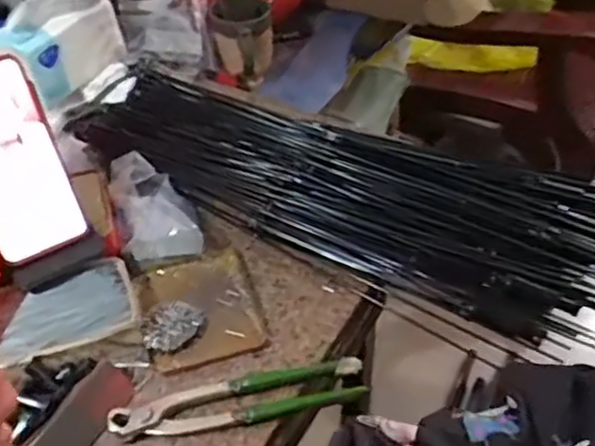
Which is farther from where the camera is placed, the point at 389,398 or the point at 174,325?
the point at 389,398

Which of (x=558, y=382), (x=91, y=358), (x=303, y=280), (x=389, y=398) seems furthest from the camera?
(x=389, y=398)

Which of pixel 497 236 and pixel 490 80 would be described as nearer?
pixel 497 236

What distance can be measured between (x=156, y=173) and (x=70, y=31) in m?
0.239

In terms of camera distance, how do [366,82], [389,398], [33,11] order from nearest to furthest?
1. [33,11]
2. [366,82]
3. [389,398]

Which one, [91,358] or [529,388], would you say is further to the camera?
[91,358]

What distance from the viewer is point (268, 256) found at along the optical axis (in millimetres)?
685

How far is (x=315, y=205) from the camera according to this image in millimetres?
671

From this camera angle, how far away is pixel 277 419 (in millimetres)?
545

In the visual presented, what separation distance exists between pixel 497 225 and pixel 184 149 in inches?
12.88

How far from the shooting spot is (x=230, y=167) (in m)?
0.716

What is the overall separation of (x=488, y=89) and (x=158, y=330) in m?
1.229

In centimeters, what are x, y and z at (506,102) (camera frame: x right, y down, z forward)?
(47.4, -27.4, 157.9)

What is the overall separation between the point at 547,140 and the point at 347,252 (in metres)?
1.116

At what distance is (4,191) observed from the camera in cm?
58.1

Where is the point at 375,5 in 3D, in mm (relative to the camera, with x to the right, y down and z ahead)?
(125, -350, 1117)

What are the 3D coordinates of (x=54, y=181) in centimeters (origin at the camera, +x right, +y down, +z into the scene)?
(-21.1, -3.6, 60.0)

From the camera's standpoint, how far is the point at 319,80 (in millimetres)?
1029

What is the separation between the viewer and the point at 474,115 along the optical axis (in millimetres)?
1601

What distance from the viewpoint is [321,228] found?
0.663 m

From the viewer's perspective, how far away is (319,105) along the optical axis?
1.040 meters

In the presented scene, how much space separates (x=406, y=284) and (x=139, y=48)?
49.3 centimetres

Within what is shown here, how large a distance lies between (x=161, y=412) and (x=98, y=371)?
0.065 m
